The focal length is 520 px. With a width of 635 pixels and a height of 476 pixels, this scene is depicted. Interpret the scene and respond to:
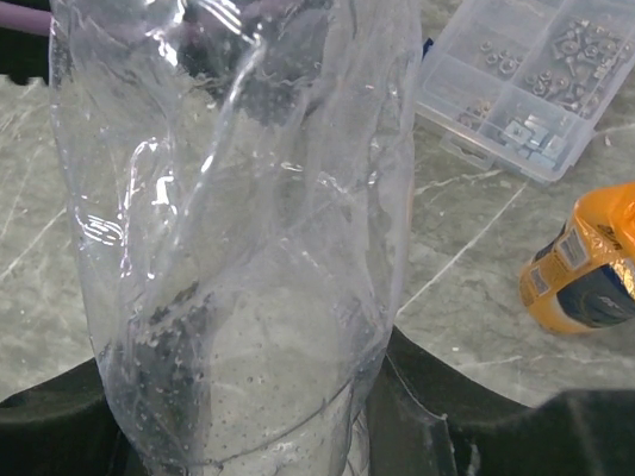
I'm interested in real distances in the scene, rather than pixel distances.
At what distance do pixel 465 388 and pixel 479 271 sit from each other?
0.339m

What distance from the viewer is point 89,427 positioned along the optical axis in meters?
0.064

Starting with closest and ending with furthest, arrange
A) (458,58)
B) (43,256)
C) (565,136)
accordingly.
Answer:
(565,136)
(458,58)
(43,256)

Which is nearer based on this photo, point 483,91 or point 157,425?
point 157,425

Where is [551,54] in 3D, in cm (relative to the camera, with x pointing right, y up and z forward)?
(18.1, 14.3, 40.5)

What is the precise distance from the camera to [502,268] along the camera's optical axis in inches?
15.85

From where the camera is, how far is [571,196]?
0.407 meters

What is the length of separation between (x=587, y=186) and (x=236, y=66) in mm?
394

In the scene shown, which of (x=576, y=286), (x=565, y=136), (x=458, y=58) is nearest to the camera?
(x=576, y=286)

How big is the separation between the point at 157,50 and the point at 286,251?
38 mm

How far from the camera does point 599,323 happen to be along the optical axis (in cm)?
31.2

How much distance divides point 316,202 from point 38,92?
0.543 m

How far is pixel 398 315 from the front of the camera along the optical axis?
40.8 cm

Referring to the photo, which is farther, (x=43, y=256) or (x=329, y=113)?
(x=43, y=256)

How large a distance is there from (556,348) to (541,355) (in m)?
0.012

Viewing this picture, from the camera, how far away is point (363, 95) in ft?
0.310

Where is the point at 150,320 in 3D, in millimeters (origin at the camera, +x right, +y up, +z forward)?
(-27, -13, 81)

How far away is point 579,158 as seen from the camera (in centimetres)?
41.3

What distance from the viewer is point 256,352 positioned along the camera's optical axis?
8.5 centimetres

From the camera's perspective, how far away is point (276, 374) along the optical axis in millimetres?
86

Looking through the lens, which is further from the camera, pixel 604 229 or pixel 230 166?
pixel 604 229

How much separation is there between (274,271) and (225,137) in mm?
23

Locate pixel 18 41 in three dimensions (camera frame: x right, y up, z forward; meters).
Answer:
(-0.111, 0.073, 0.186)
